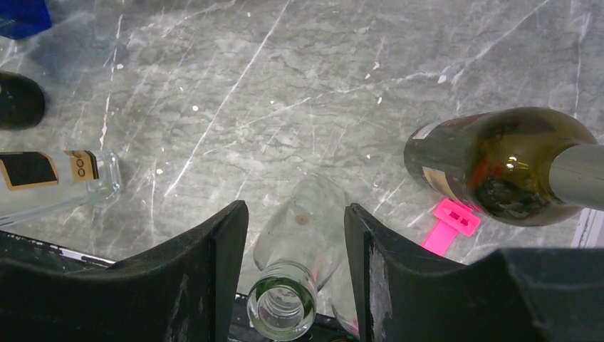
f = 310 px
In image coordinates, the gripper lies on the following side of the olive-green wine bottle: right.
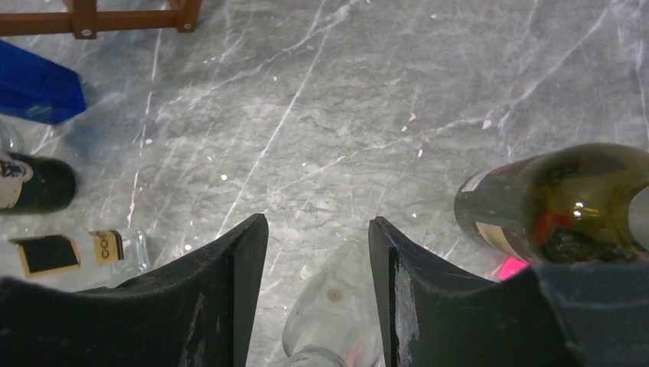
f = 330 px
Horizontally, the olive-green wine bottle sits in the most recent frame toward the left.
